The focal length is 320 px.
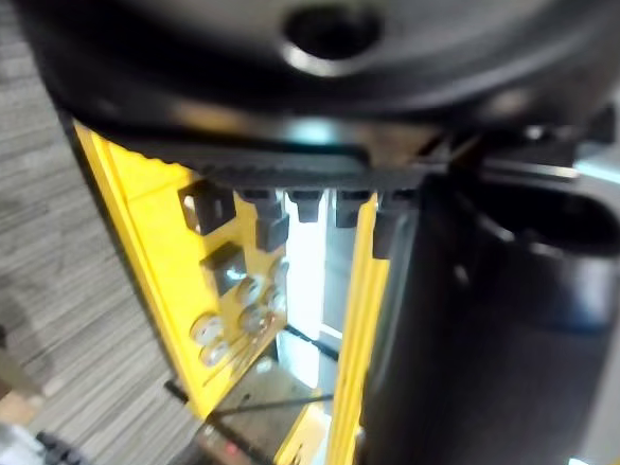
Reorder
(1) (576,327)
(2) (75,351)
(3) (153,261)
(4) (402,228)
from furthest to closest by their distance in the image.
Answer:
(2) (75,351) → (3) (153,261) → (4) (402,228) → (1) (576,327)

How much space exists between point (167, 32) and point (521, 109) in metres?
0.055

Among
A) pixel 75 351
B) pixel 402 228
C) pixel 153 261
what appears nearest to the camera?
pixel 402 228

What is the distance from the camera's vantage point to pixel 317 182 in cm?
8.0

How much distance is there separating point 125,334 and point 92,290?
239mm

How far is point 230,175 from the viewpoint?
75mm

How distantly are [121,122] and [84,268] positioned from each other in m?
1.015

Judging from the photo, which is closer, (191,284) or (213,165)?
(213,165)

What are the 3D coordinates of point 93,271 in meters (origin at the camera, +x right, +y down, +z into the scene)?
(-0.596, 0.110, 0.912)

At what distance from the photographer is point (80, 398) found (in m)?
1.032

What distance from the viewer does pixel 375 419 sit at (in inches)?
2.48

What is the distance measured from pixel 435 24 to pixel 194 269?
0.917m

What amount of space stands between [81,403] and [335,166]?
1348 millimetres

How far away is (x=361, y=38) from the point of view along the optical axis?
47mm

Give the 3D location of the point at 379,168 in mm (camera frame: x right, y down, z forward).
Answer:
(15, -14, 67)

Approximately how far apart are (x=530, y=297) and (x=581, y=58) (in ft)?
0.118

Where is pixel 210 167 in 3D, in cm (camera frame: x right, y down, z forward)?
(-2.1, -1.4, 6.9)

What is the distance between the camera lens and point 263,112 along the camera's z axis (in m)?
0.053

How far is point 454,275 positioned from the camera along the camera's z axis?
1.82 inches

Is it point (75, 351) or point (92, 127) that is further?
point (75, 351)

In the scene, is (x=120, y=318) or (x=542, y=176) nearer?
(x=542, y=176)

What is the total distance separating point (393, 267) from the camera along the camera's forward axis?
60mm

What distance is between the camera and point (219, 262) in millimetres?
947
